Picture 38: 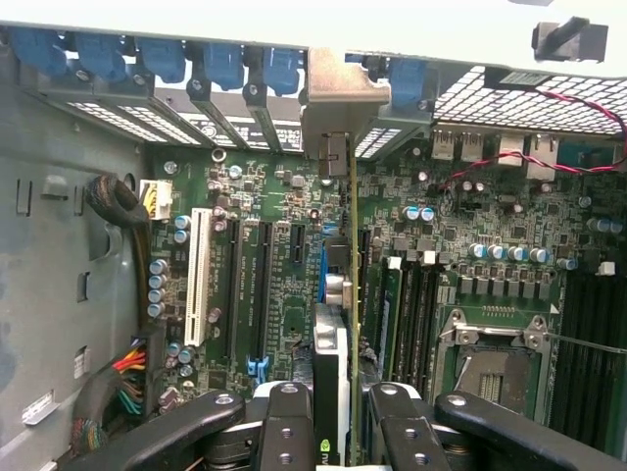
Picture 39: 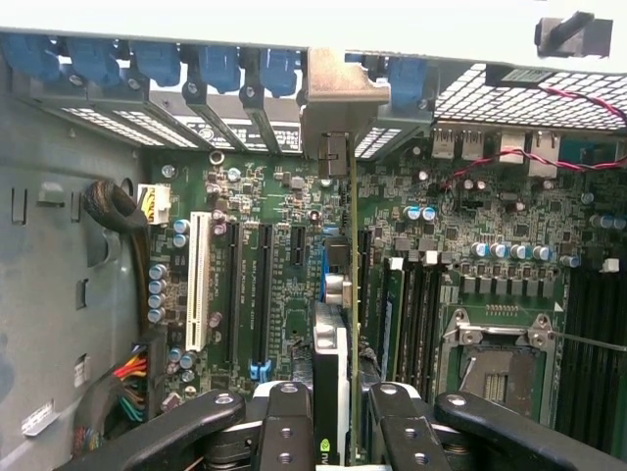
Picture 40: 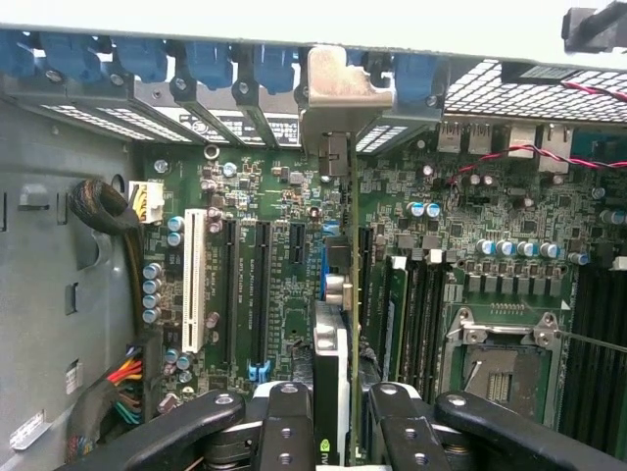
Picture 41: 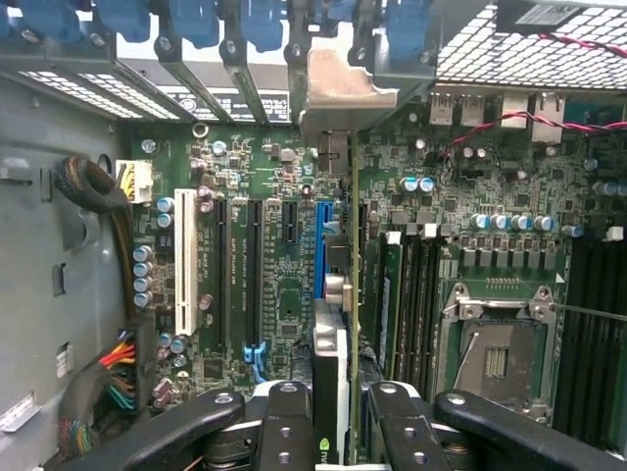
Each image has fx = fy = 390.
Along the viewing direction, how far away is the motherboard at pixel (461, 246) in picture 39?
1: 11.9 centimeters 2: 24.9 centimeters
2: 24.9 centimeters
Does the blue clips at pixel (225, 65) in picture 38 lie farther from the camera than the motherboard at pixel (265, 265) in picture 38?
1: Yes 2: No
2: No
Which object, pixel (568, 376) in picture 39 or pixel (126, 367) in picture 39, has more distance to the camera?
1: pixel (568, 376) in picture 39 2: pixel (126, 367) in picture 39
1: pixel (568, 376) in picture 39
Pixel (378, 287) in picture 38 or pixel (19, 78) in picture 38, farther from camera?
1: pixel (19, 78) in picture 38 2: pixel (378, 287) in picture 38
2: pixel (378, 287) in picture 38
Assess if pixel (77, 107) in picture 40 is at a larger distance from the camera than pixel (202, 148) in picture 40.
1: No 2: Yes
1: No
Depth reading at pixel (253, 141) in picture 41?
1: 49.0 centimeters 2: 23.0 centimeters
2: 23.0 centimeters
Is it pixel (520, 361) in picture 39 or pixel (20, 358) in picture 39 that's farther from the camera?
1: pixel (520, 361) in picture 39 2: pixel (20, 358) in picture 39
1: pixel (520, 361) in picture 39
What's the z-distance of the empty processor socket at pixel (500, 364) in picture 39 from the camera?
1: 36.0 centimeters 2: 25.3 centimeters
2: 25.3 centimeters
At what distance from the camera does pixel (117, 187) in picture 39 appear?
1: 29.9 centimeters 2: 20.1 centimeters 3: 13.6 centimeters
2: 20.1 centimeters
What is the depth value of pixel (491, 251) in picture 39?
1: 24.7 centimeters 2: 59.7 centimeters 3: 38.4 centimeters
1: 24.7 centimeters
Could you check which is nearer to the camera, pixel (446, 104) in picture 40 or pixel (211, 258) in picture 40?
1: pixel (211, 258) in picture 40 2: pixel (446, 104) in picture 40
2: pixel (446, 104) in picture 40
